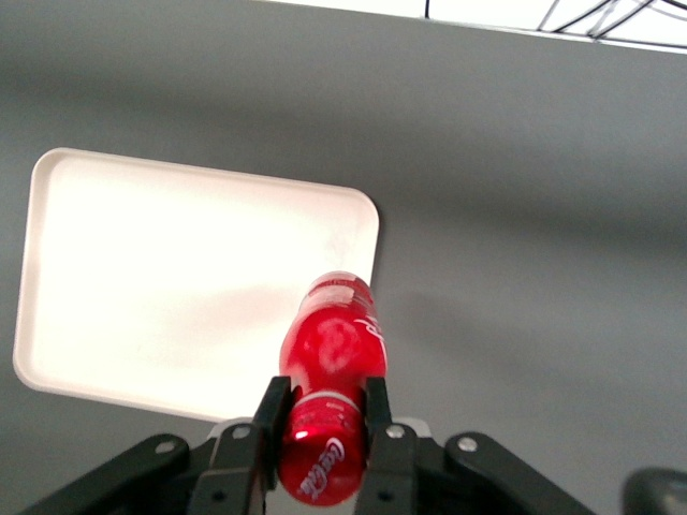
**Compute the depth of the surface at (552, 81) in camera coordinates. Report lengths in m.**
Depth: 0.417 m.

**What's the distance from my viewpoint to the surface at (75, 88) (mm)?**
That's 437 mm.

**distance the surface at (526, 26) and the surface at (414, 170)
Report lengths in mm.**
roughly 184 mm

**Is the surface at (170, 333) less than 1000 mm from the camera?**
yes

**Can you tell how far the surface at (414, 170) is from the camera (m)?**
The surface at (414, 170) sits about 0.428 m away.

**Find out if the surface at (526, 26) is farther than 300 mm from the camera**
yes

